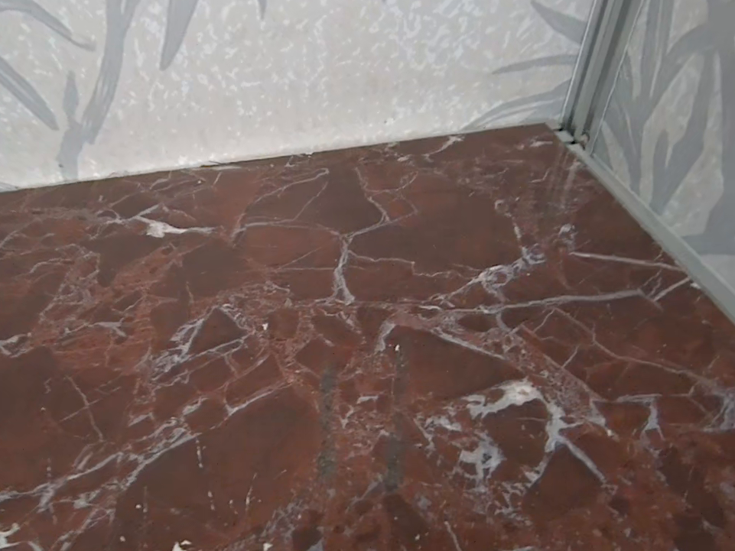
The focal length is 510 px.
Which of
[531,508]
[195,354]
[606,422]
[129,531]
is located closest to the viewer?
[129,531]

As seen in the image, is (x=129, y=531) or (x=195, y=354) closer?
(x=129, y=531)

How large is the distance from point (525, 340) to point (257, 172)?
316mm

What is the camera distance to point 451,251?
1.520ft

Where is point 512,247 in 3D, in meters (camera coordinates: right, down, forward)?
(0.122, -0.022, 0.470)

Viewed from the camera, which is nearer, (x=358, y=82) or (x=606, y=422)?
(x=606, y=422)

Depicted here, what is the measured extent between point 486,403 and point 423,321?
0.08 meters

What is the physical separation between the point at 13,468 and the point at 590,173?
556mm

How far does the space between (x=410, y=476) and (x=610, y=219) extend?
31.1cm

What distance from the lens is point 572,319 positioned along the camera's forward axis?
41.0 cm

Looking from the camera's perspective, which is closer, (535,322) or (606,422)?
(606,422)

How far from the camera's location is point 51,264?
1.436 ft

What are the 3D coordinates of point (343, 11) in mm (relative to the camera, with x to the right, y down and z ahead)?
(-28, -254, 546)

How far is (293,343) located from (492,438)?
0.15m

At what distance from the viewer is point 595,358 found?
15.16 inches

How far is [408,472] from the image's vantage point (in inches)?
12.39

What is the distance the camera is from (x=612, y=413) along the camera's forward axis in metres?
0.35

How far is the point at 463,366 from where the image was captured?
1.228ft

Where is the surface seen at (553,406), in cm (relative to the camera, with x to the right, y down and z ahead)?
(11.9, 8.2, 35.4)

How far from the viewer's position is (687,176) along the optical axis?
1.782ft

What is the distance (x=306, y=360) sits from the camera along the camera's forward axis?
0.37 metres

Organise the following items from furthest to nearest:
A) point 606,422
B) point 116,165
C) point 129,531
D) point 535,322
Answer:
point 116,165
point 535,322
point 606,422
point 129,531

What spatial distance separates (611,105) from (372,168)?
0.29m
